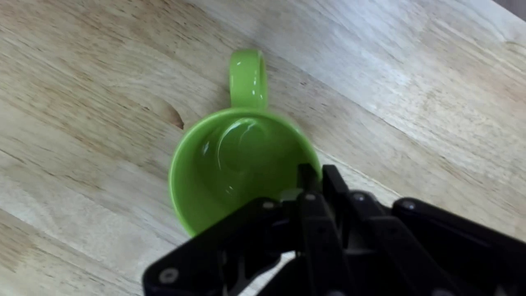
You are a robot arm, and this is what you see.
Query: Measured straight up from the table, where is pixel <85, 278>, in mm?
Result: Measured up from the table, pixel <85, 278> is at 0 millimeters.
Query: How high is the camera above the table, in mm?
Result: The lens's height over the table is 281 millimeters.
